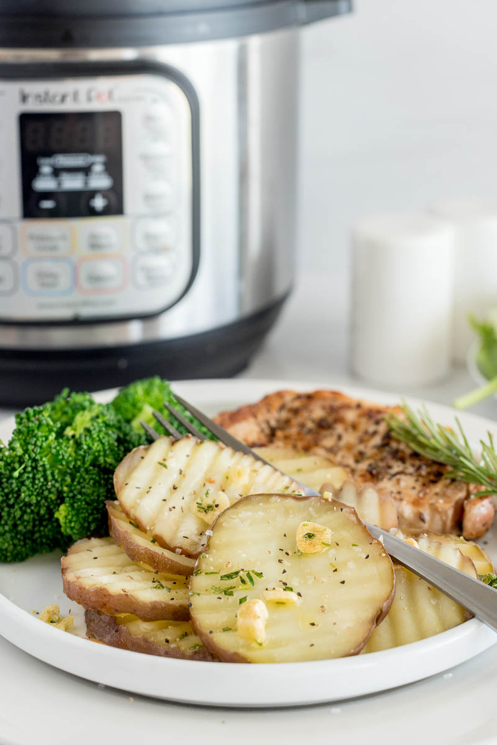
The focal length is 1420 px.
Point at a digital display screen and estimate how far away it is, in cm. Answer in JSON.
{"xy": [71, 164], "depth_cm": 64.5}
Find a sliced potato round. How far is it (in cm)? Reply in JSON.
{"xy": [295, 571], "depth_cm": 46.9}
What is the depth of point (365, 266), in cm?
76.7
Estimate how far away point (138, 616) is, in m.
0.476
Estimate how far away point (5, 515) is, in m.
0.544
